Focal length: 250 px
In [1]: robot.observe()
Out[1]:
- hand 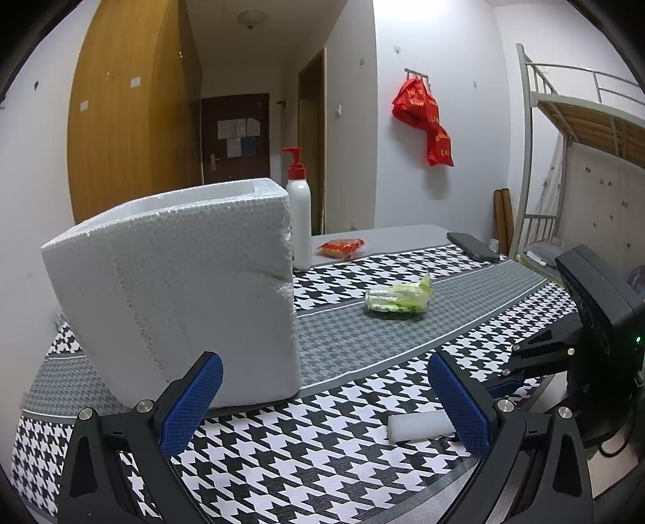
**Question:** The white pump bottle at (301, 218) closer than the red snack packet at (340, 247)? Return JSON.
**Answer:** {"value": true}

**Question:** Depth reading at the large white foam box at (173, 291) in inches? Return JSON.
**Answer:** {"value_in": 4.8}

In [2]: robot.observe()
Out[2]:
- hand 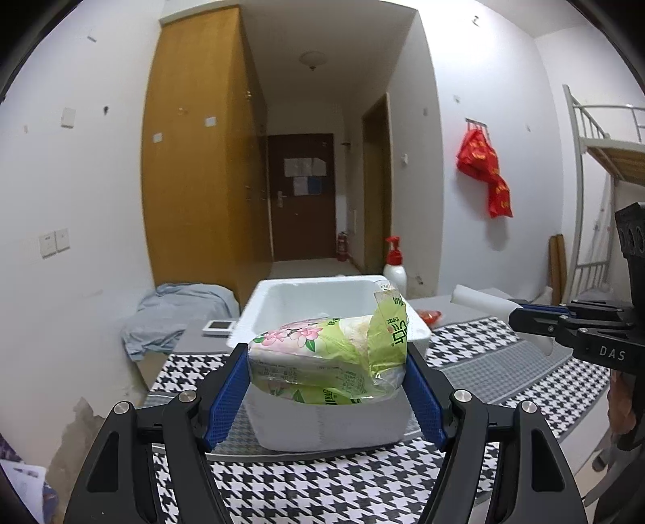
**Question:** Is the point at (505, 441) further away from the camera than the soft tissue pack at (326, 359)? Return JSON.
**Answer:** {"value": false}

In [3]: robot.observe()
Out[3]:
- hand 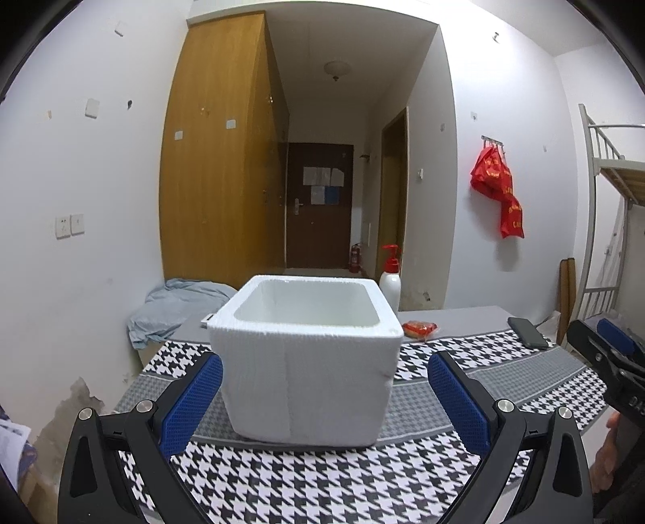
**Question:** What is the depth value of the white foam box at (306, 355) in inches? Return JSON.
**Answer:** {"value_in": 8.2}

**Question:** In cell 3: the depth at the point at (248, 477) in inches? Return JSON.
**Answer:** {"value_in": 7.8}

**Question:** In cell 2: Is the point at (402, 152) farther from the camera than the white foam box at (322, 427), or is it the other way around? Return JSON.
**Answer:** {"value": "point at (402, 152)"}

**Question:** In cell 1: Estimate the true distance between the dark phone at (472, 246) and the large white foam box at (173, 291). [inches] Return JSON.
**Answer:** {"value_in": 22.8}

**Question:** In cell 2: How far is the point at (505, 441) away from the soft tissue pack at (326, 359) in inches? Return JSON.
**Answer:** {"value_in": 3.1}

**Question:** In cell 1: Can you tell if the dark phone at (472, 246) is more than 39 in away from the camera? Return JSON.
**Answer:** {"value": false}

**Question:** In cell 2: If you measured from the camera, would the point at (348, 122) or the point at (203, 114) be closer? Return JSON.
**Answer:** {"value": "point at (203, 114)"}

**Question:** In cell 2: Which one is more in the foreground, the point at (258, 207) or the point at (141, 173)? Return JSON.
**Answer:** {"value": "point at (141, 173)"}

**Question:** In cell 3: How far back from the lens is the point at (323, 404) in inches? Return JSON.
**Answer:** {"value_in": 8.9}

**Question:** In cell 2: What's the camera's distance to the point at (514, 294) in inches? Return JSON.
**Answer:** {"value_in": 64.8}

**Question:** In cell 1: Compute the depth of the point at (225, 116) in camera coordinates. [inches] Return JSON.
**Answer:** {"value_in": 113.0}

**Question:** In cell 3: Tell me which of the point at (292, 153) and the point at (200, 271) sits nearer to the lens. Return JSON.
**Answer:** {"value": "point at (200, 271)"}

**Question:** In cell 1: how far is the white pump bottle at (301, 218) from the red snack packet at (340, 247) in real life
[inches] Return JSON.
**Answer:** {"value_in": 4.4}

